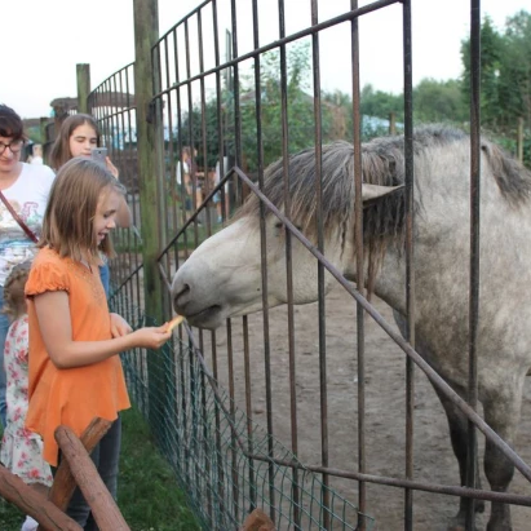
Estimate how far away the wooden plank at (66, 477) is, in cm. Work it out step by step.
Edges: (99, 418), (53, 503)
Actual size: about 24.4 cm
Size in pixels = sqrt((99 - 53)^2 + (503 - 418)^2) = 97 px
Focal length: about 720 px
Distance = focal length * actual size / size in pixels = 720 * 24.4 / 97 = 181.1 cm
